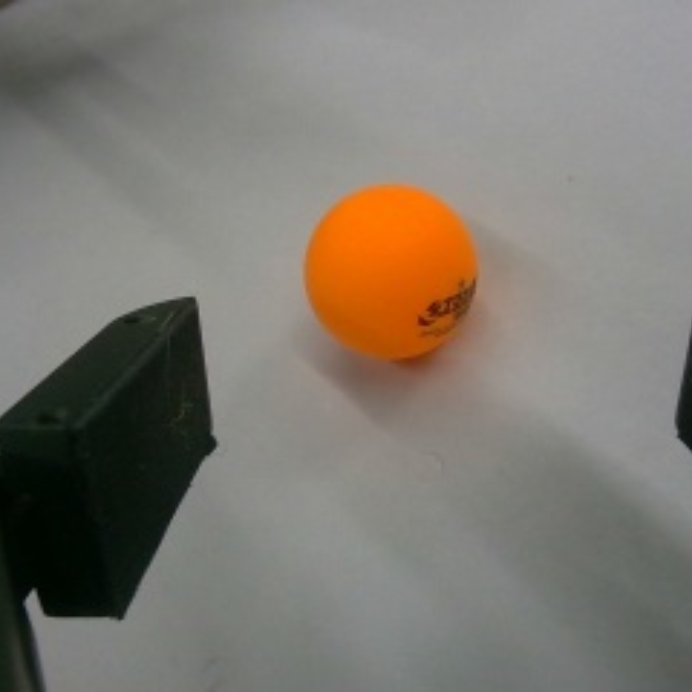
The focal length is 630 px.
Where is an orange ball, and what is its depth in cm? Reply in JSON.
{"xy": [390, 266], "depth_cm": 12.7}
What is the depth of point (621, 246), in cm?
15.7
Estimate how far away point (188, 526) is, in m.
0.146
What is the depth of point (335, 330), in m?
0.138
